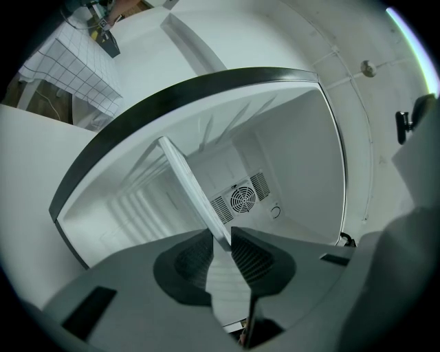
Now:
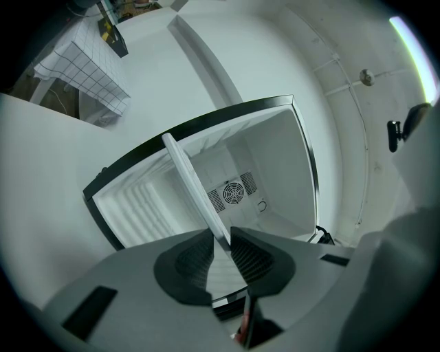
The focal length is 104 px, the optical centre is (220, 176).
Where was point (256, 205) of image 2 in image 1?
[269, 211]
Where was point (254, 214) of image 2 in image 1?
[267, 222]
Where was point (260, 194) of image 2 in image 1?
[273, 199]
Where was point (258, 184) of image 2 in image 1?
[271, 187]
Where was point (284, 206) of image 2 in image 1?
[303, 211]
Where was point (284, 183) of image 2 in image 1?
[305, 185]
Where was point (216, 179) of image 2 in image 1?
[222, 184]
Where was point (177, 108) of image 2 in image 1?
hidden
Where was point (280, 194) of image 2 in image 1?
[298, 198]
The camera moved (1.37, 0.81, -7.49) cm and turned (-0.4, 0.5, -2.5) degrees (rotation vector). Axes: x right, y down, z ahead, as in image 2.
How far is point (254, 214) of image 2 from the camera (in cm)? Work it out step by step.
Same point in image 1: (267, 222)
Lens distortion: too large to triangulate
Depth ≈ 41.9 cm
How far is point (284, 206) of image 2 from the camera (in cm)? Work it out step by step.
Same point in image 1: (303, 211)
Lens distortion: too large to triangulate
Depth ≈ 34.5 cm
